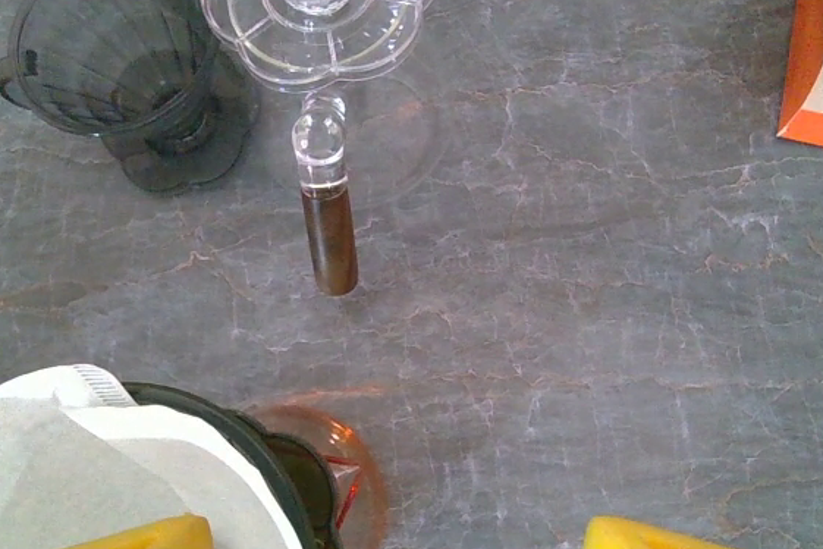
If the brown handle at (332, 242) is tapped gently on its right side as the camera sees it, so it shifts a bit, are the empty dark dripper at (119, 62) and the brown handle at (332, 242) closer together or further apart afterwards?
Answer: closer together
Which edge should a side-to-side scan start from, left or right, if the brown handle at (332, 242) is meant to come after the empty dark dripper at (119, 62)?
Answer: left
